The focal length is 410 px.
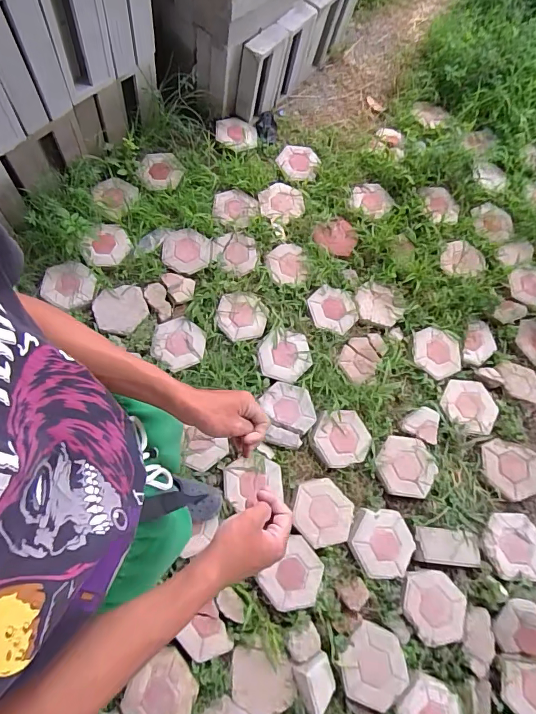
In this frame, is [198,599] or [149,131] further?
[149,131]

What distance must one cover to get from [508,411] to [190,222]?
4.611 feet

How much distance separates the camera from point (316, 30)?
5.607ft

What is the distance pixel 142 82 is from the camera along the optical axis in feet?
4.527

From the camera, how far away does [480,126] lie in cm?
196.8

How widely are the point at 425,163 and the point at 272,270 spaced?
83.6 cm

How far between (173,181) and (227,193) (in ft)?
0.779

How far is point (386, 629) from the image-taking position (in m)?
1.420

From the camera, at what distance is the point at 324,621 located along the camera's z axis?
1397mm

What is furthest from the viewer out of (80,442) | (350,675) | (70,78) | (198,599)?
(350,675)

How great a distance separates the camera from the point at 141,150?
60.45 inches

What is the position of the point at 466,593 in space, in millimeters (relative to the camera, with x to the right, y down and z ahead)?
(623, 746, 1497)

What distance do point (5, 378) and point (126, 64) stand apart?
1501 millimetres

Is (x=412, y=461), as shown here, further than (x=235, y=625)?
Yes

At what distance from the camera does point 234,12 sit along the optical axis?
1.334 meters

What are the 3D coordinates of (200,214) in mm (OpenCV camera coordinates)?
(-283, -594, 1583)

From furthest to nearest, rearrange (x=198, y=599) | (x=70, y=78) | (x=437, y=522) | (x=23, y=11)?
1. (x=437, y=522)
2. (x=70, y=78)
3. (x=23, y=11)
4. (x=198, y=599)

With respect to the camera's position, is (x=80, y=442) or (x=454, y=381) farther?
(x=454, y=381)

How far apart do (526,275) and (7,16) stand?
202.7cm

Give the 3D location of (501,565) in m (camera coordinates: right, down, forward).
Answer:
(0.731, 0.650, 1.490)

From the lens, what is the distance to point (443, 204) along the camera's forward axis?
1.871m

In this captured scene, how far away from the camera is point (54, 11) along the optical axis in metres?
0.976

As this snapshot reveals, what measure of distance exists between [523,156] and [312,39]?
109.6 cm
